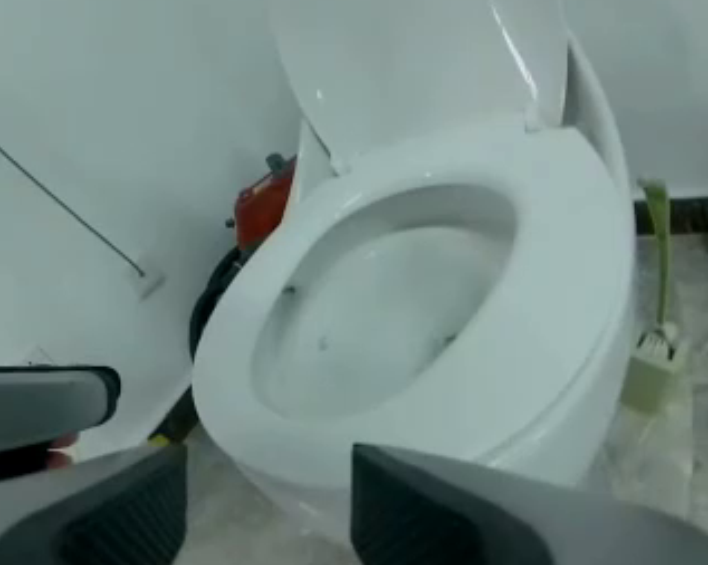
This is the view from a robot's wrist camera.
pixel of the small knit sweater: Not in the image
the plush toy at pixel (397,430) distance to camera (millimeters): No plush toy in this image
